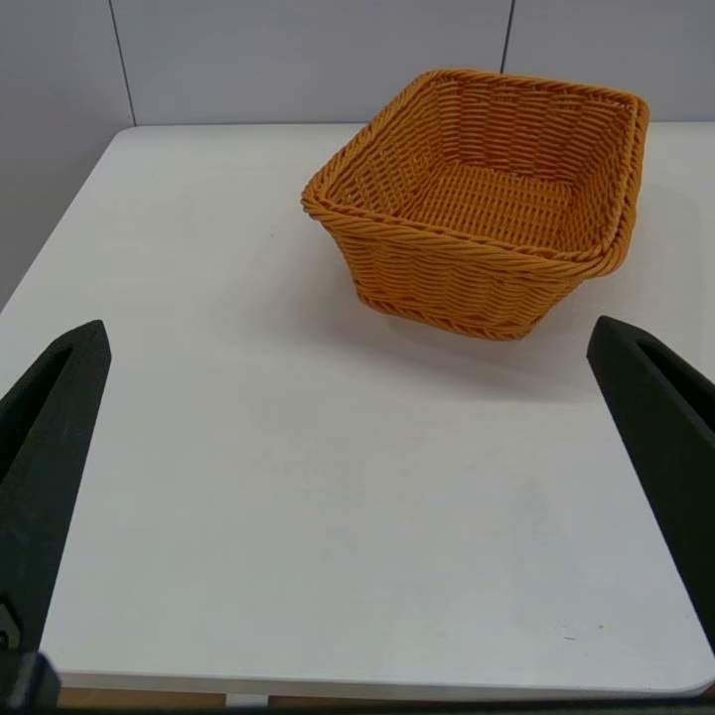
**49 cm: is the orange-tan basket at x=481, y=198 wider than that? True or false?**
False

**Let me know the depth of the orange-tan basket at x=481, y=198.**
Approx. 56 cm

